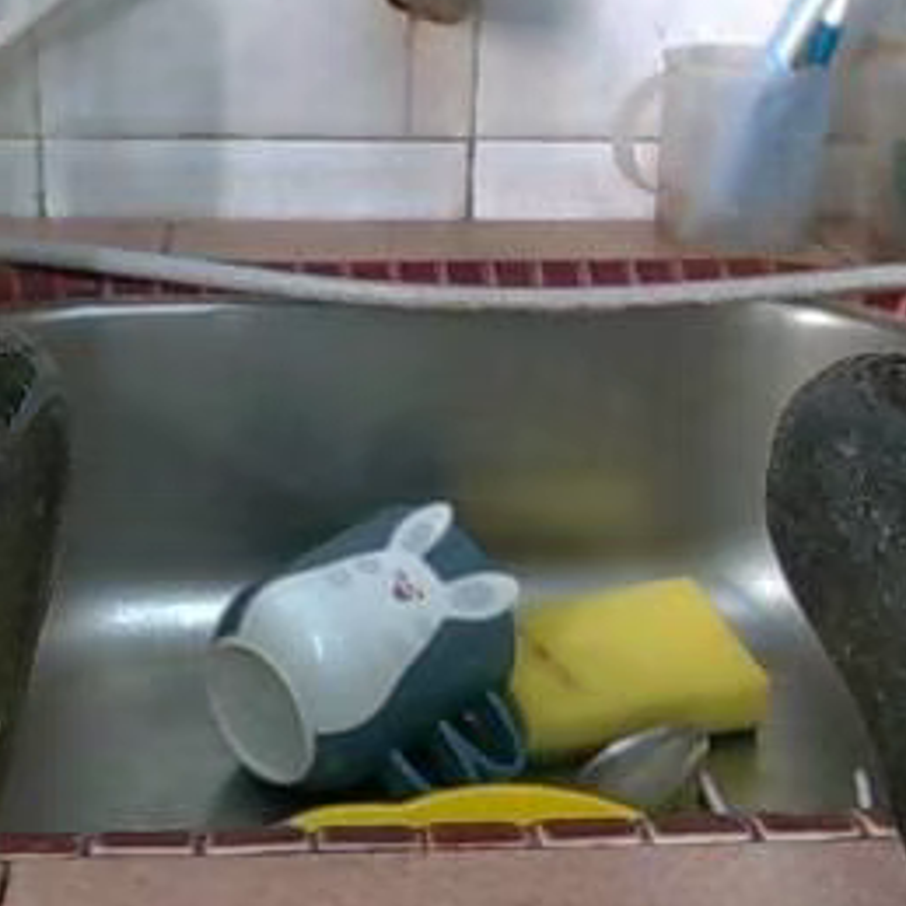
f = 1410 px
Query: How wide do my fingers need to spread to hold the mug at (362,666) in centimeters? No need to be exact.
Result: 11
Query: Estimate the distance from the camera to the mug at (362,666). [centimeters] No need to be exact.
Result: 48
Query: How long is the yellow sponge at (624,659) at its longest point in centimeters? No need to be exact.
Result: 9
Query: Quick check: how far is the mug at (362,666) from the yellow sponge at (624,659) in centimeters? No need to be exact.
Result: 12
